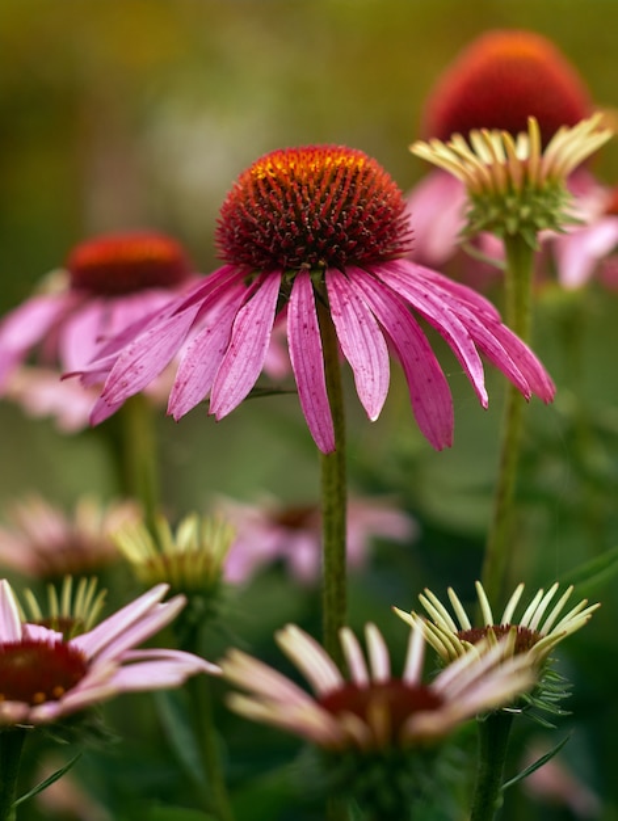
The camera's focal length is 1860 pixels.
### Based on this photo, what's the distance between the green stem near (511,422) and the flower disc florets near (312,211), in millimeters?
58

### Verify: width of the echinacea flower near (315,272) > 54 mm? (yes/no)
Yes

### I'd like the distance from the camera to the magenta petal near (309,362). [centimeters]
31.9

